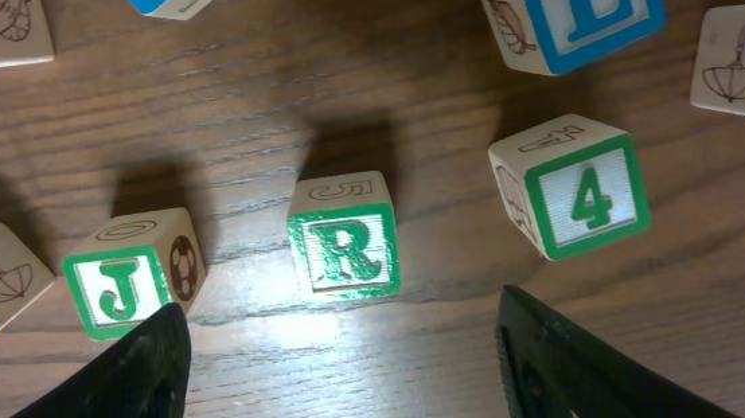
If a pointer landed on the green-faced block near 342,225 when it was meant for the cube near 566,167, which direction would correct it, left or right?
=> Right
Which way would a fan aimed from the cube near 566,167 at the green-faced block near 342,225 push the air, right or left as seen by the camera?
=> Left
